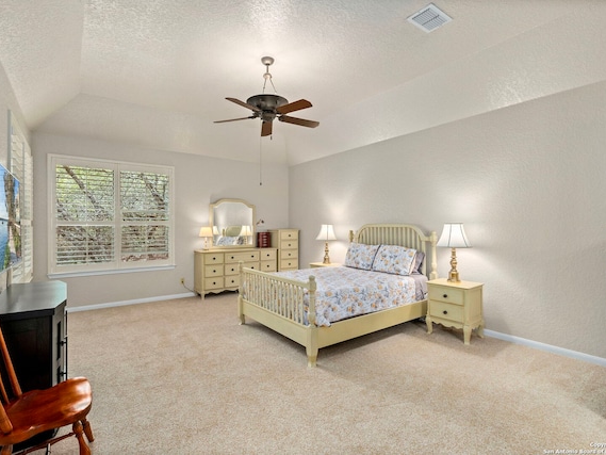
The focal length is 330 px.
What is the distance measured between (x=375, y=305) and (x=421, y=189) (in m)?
1.90

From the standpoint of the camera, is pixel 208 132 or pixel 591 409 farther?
pixel 208 132

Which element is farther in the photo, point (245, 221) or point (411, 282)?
point (245, 221)

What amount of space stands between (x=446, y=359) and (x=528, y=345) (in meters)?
1.09

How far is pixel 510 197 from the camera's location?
3762 millimetres

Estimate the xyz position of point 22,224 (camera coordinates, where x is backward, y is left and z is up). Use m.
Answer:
(-3.49, 3.05, 0.03)

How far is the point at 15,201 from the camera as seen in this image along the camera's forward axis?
2.67 metres

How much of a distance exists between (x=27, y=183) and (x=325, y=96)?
3.90 metres

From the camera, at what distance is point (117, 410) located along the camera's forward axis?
2.34 metres

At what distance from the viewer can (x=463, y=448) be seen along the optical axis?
1989mm

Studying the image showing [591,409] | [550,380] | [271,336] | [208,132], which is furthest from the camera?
[208,132]

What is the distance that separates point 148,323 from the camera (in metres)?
4.37

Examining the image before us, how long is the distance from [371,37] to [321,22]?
536mm

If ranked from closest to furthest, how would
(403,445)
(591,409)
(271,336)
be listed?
(403,445), (591,409), (271,336)

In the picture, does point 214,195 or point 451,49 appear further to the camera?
point 214,195

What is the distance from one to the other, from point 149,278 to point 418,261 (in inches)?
171

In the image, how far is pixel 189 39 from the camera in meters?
3.06

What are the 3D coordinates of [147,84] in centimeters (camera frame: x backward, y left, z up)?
(-402, 193, 177)

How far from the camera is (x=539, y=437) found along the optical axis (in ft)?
6.89

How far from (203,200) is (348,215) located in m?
2.71

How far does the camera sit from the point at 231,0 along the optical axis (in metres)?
2.54

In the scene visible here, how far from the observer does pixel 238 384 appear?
2745 mm

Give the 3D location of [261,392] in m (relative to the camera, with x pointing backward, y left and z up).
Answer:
(-2.61, 0.33, -1.32)
